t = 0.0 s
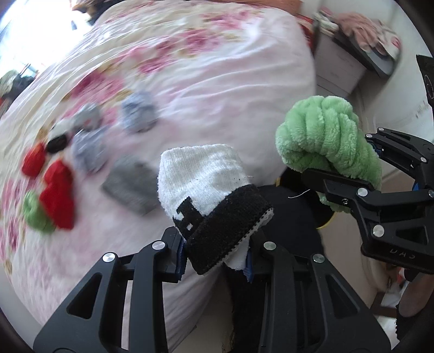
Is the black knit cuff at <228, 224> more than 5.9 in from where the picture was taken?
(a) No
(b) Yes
a
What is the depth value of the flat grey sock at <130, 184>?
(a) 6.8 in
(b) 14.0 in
a
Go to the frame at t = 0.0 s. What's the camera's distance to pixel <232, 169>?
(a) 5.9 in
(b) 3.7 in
b
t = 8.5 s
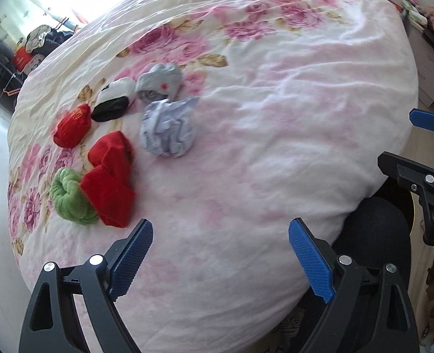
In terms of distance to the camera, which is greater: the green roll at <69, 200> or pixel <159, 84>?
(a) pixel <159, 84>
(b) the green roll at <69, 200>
a
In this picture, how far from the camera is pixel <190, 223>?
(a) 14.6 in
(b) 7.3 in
b
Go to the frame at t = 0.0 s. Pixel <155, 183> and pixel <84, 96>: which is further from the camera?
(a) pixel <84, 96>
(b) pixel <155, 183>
a
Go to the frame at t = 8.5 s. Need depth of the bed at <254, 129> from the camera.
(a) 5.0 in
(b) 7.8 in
b
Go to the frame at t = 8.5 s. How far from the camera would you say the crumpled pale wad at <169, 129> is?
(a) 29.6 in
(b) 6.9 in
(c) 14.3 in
b
